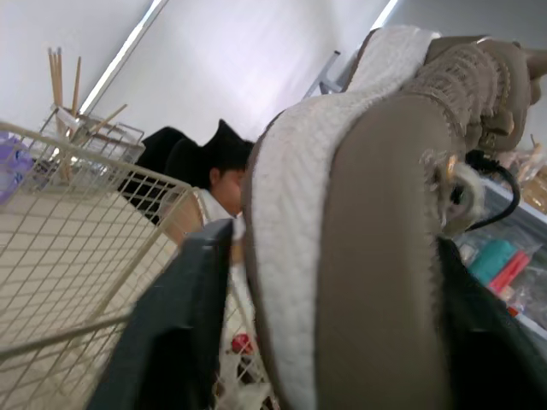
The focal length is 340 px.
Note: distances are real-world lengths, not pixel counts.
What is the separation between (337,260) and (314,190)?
0.015m

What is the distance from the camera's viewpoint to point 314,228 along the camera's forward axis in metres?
0.067

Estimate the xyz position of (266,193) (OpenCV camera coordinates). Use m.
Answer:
(-0.002, -0.002, 0.072)

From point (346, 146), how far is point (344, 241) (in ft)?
0.073

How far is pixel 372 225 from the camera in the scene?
65 millimetres

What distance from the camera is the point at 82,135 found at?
0.573 m

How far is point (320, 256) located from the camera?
0.065 meters

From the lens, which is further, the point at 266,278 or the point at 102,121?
the point at 102,121

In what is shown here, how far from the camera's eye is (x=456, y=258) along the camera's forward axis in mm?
69

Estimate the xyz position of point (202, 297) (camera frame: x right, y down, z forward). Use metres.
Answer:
(-0.014, 0.018, 0.064)

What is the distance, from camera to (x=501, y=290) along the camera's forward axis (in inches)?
43.78

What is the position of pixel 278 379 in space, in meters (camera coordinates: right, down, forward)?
(0.001, 0.034, 0.064)

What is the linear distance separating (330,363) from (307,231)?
24mm

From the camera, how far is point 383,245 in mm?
63

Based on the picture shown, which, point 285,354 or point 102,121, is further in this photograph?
point 102,121

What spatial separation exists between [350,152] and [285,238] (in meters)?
0.024

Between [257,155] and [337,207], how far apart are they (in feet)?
0.075

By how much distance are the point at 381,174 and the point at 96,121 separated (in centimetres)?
64.4

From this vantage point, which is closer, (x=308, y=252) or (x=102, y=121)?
(x=308, y=252)

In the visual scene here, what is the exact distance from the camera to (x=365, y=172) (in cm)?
6.9

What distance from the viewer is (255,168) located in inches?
2.98
